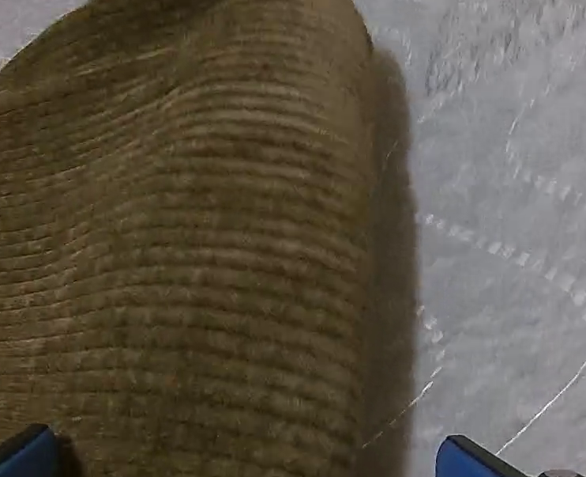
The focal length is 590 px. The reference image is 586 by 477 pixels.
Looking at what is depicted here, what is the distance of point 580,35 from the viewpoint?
251mm

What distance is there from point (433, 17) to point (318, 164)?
6.85 inches

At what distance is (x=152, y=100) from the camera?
191mm

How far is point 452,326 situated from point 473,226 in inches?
1.63

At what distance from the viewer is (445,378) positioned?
0.190 meters

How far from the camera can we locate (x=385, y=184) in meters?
0.245

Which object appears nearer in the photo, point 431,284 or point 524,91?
point 431,284

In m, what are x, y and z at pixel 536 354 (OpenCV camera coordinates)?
(0.081, 0.037, 0.182)

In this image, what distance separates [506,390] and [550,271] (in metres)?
0.046

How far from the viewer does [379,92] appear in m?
0.277

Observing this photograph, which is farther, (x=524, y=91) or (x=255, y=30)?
(x=524, y=91)

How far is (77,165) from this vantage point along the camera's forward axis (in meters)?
0.193

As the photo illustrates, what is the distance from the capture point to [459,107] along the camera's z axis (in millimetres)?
253

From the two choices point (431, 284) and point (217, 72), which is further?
point (431, 284)

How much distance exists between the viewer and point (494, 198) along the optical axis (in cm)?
22.1

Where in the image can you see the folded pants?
[112, 259]

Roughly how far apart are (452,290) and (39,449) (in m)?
0.148

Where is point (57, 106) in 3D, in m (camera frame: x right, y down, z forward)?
(-0.090, -0.053, 0.212)
